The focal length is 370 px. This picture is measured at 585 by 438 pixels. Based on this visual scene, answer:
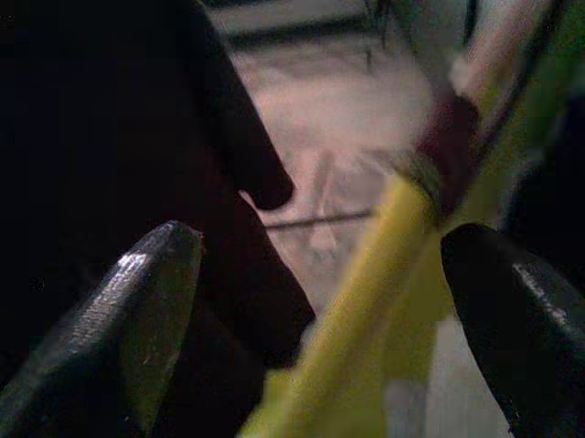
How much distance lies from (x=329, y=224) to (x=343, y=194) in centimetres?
8.8

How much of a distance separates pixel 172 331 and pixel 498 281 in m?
0.070

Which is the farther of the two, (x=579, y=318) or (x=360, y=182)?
(x=360, y=182)

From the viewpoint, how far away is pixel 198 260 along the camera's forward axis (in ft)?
0.330

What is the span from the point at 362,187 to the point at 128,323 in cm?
91.4

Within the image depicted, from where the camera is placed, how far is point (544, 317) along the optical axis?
6.3cm

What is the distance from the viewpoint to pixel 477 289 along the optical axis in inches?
3.21

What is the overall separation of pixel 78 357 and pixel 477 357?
0.252 ft

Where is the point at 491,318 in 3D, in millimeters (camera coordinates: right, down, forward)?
(42, 22, 77)

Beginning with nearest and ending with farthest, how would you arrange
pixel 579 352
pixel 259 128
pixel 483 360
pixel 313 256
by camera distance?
pixel 579 352 < pixel 483 360 < pixel 259 128 < pixel 313 256

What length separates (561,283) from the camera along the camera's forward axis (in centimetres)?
6.8

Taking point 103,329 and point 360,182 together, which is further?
point 360,182

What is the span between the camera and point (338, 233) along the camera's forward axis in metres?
0.907

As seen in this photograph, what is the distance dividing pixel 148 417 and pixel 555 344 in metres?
0.073

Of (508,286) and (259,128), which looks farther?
(259,128)

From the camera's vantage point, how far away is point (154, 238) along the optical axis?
83 millimetres

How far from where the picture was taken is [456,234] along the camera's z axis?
0.309 ft

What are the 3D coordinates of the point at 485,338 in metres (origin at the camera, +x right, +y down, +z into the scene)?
(0.041, 0.027, 0.077)

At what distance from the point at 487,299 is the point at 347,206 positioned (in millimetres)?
860

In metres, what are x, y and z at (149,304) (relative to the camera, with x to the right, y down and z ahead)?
(-0.027, 0.017, 0.069)

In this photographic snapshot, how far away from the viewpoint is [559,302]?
0.208ft

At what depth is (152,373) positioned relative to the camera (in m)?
0.070

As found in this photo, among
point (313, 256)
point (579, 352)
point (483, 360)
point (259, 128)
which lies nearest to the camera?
point (579, 352)
